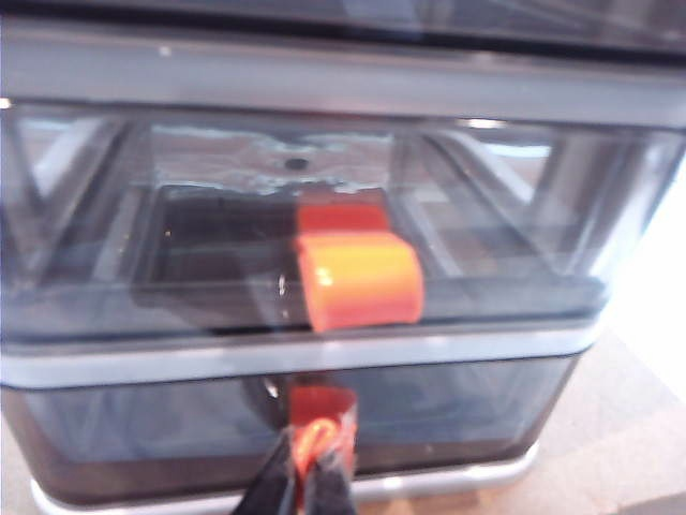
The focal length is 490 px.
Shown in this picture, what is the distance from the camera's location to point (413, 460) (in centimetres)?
13.4

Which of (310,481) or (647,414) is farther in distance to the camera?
(647,414)

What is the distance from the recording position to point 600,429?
0.515 ft

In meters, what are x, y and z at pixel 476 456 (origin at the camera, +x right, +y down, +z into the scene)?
(0.035, 0.056, 0.138)

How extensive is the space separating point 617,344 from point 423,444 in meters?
0.109

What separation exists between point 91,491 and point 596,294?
0.130 meters

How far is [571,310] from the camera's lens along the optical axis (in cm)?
11.4

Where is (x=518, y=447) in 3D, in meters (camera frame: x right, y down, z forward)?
(0.047, 0.054, 0.139)

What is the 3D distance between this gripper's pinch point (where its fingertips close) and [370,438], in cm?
3.5

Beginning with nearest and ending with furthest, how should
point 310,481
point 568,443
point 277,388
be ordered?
point 310,481, point 277,388, point 568,443

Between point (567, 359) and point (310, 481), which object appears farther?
point (567, 359)

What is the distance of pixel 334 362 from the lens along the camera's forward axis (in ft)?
0.356

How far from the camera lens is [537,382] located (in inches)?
4.94

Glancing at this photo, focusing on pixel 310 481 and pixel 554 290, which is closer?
pixel 310 481

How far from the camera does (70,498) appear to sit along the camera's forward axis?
0.392ft

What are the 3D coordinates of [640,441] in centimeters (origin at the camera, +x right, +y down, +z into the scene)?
(9.1, 5.8, 15.4)

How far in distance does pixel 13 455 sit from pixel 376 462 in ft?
0.307

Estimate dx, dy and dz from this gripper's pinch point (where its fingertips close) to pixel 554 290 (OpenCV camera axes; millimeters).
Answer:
(56, -31, 17)

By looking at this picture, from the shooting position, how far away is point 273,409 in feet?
0.376

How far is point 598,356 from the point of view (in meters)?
0.188

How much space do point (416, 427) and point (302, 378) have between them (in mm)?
36

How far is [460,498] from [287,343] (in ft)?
0.236

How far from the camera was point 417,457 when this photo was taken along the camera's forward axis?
0.438ft

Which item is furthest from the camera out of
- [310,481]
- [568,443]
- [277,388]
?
[568,443]

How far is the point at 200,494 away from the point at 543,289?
0.328 ft
